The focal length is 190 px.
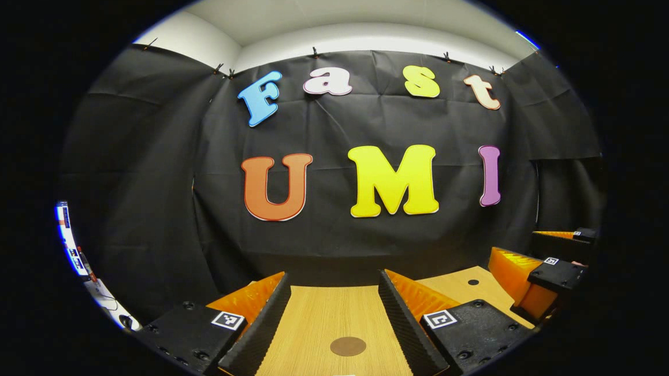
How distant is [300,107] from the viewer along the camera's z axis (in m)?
0.707

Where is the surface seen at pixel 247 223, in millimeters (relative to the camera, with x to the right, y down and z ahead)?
(-349, 155, 669)

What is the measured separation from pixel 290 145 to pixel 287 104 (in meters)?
0.228

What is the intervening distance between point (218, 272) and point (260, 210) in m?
0.399

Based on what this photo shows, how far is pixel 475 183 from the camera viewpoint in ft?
2.051

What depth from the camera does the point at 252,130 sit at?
0.705 metres

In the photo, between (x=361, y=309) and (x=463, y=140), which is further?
(x=463, y=140)

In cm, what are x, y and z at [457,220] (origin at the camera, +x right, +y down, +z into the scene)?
(51.2, 14.6, 63.9)

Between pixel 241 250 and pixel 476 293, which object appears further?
pixel 241 250

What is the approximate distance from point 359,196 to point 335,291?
39.5 centimetres

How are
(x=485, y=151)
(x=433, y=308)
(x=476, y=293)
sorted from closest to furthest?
(x=433, y=308) < (x=476, y=293) < (x=485, y=151)

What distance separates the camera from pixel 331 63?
2.361 ft

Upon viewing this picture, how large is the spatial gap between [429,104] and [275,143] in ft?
2.316

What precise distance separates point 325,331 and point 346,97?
90.8 cm

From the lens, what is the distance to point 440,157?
0.669m

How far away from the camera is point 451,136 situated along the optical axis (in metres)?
0.679

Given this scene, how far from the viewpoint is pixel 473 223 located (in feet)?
2.027

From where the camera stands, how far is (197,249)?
0.584m

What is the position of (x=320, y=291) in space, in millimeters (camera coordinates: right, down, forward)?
(-49, 398, 538)

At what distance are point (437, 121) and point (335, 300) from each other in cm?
88.9

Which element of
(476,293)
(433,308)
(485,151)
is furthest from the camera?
(485,151)

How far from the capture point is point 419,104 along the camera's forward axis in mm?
687

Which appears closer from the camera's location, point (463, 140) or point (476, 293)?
point (476, 293)
